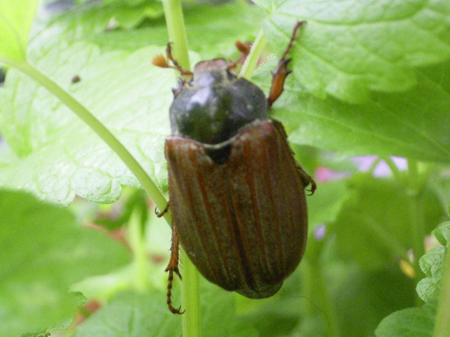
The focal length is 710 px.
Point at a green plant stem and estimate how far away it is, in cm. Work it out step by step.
Position in the image: (96, 129)
Opposite edges: (6, 59), (170, 214)
Size in the image = √((170 − 6)² + (214 − 59)²) = 226 px
Real size ≈ 2.5 cm
Distance = focal length × real size ÷ size in the image = 710 × 2.5 ÷ 226 = 7.9 cm
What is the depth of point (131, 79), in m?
0.098
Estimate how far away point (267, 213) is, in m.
0.082
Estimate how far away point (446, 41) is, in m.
0.068
